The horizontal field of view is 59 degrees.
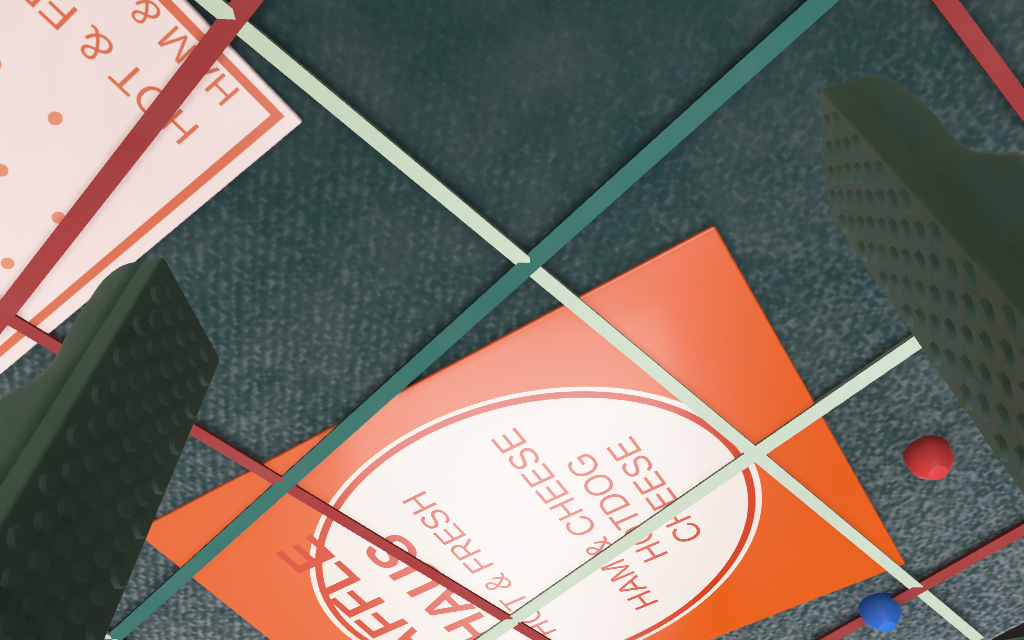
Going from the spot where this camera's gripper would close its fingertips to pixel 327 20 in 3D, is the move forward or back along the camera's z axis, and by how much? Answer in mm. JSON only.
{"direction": "forward", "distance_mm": 252}

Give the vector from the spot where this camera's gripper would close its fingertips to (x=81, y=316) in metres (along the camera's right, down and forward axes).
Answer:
(-0.061, 0.013, -0.011)

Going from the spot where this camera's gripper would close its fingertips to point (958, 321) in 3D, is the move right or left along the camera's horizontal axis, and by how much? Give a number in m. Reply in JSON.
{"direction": "right", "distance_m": 0.052}

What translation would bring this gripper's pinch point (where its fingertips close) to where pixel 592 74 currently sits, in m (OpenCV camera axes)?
(0.040, -0.099, 0.268)

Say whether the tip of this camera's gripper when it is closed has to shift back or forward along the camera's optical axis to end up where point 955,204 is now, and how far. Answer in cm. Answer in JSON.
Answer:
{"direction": "back", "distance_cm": 4.6}

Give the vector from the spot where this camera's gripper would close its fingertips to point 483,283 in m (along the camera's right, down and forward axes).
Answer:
(-0.012, -0.006, 0.329)

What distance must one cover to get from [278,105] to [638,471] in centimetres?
29.6

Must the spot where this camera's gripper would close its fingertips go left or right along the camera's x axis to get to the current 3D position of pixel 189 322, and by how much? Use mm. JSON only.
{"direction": "left", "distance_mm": 51}

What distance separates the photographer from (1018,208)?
9.5 cm

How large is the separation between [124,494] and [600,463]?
0.439 meters

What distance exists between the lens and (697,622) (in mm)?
628

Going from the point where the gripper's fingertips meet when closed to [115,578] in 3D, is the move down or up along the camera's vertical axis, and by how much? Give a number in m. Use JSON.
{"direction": "down", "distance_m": 0.046}

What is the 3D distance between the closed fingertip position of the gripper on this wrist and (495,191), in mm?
304

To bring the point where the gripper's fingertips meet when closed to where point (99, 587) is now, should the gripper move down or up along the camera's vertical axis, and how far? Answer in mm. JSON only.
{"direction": "down", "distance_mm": 46}

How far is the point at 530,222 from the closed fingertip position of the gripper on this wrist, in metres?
0.312

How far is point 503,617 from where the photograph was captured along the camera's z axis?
24.33 inches

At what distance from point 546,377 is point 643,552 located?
0.520ft

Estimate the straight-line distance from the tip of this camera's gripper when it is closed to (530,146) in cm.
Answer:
29.5

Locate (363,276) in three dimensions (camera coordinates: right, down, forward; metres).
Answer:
(-0.077, -0.023, 0.470)

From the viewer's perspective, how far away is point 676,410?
52.1cm
